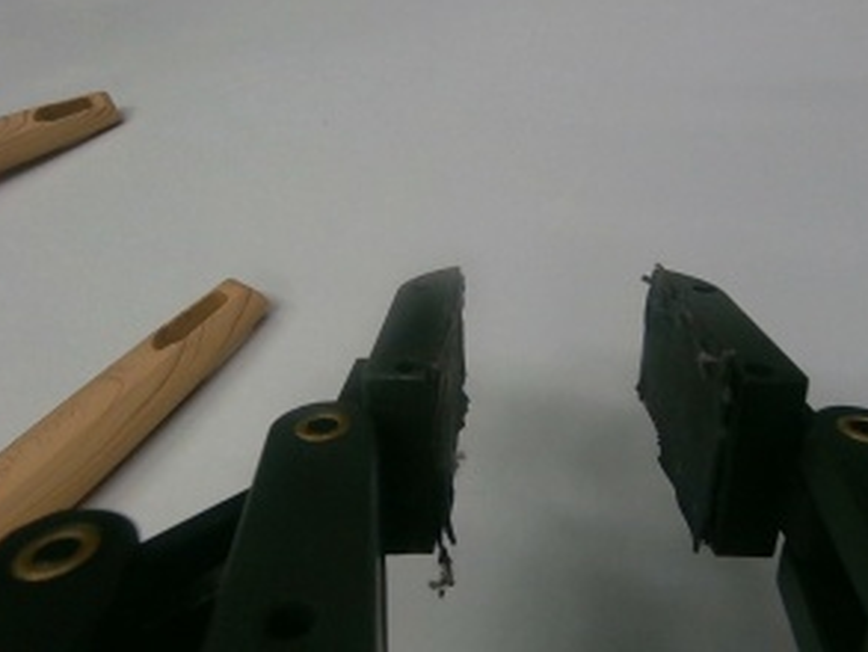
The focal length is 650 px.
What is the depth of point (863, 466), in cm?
6.4
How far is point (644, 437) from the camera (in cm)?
14.1
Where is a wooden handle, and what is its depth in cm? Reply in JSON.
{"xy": [45, 472], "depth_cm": 14.3}
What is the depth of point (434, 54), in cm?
26.9
